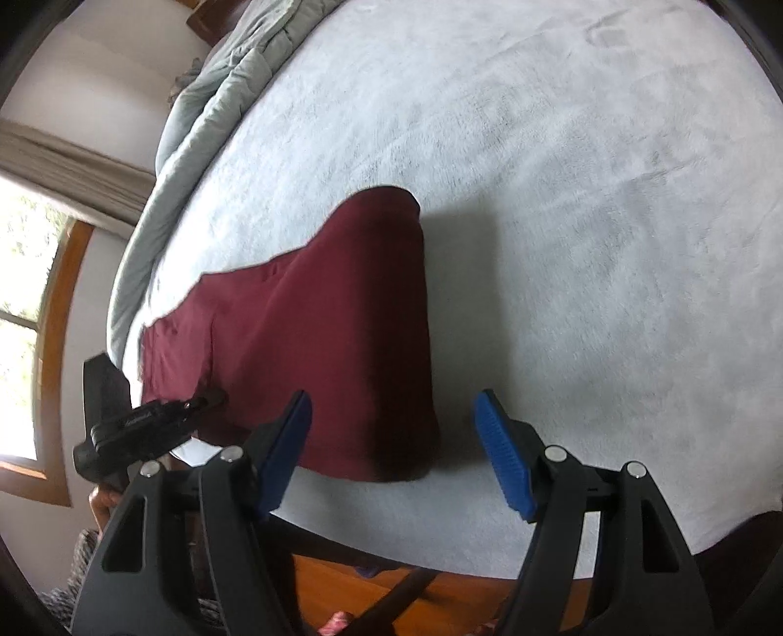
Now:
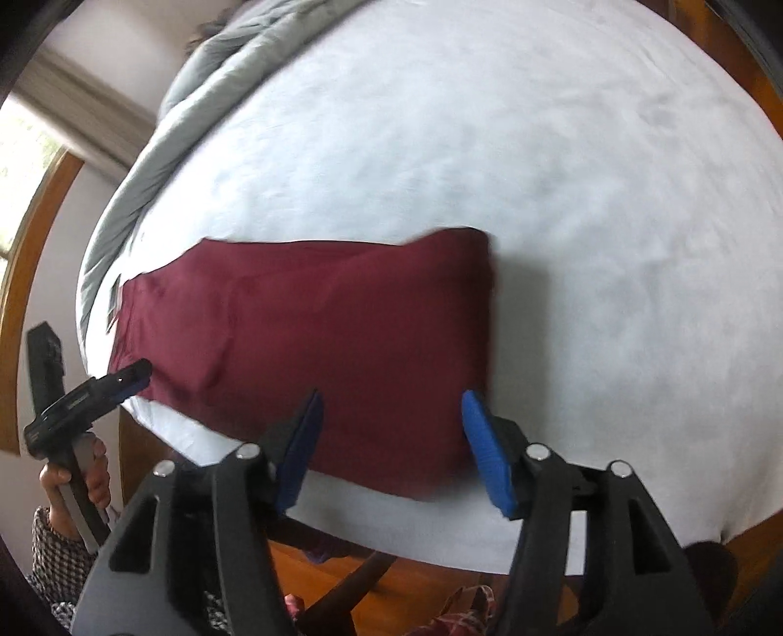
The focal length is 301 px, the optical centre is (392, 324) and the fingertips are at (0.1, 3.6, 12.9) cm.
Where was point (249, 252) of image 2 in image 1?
[239, 277]
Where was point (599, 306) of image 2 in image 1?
[579, 244]
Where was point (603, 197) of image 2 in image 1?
[561, 129]
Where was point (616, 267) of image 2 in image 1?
[591, 196]
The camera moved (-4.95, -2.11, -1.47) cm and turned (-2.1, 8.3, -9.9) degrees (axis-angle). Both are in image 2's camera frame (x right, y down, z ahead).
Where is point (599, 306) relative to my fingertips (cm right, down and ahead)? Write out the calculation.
Match in image 1: (579, 244)
Lens distortion: too large to triangulate
Depth ≈ 16.5 cm
Right of the camera ≈ 13.7 cm
Down from the camera ≈ -1.2 cm
From the fingertips = (right, down, depth) - fingertips = (13.7, -1.2, 16.5) - (0.1, 3.6, 12.9) = (13.6, -4.8, 3.6) cm
Between the fingers? no
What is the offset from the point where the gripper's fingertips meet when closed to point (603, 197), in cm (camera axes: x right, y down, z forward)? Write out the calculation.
Match in image 1: (561, 129)
Lens distortion: too large to triangulate
Depth ≈ 17.6 cm
Right of the camera ≈ 16.4 cm
Down from the camera ≈ -9.9 cm
From the fingertips = (right, down, depth) - fingertips = (16.4, -9.9, 17.6) - (0.1, 3.6, 12.9) = (16.3, -13.5, 4.7) cm
Between the fingers? no
